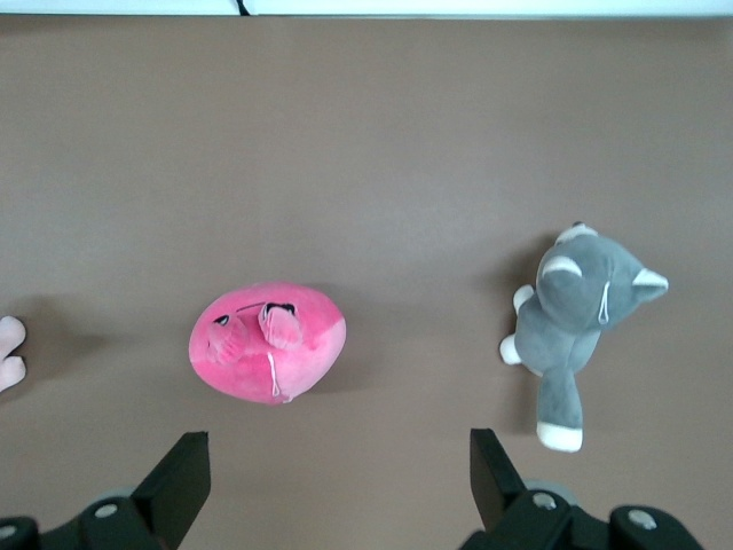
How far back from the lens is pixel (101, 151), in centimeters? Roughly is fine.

61 centimeters.

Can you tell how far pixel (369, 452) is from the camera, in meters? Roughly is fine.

0.64 meters.

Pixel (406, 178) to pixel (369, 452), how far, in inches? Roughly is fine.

16 inches.

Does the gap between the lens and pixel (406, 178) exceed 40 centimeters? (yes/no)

Yes.

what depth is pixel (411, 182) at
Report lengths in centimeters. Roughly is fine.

63 centimeters.

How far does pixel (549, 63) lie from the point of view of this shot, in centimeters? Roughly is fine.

62 centimeters.

